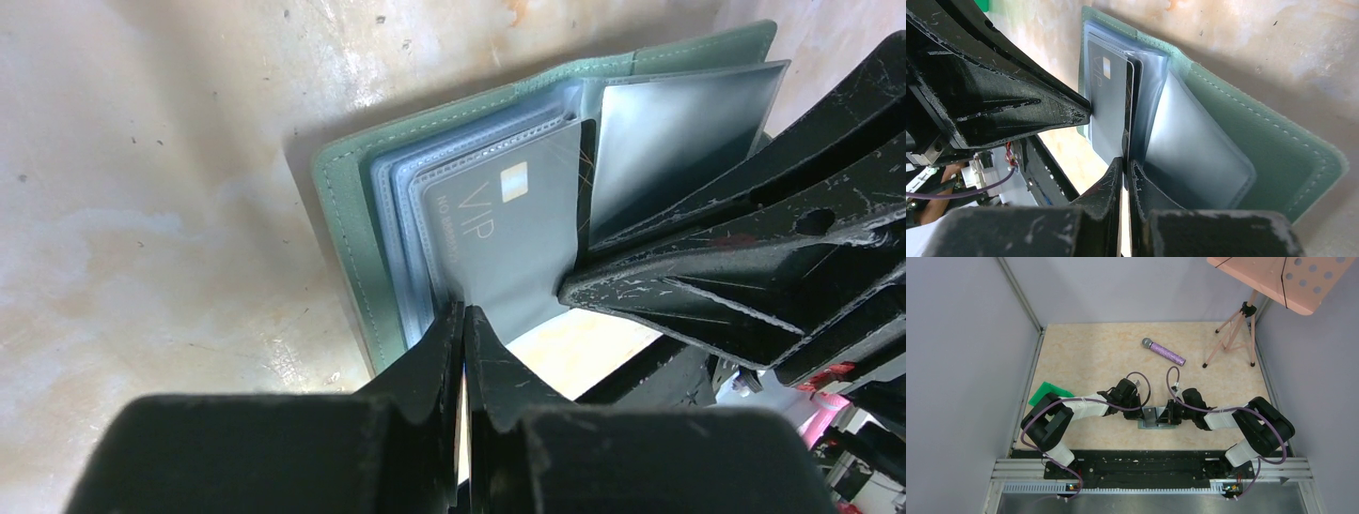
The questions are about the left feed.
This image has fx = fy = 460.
**Question:** Please report the distance between the lens and the card holder at x=353, y=214.
**Answer:** 117 mm

**Question:** When you look at this picture and think about how far things are from the camera, which would you say is nearer, the point at x=220, y=138 or the point at x=547, y=56?
**Answer:** The point at x=220, y=138

**Question:** How far into the scene is the point at x=265, y=458, counting from the camera?
**Answer:** 31 mm

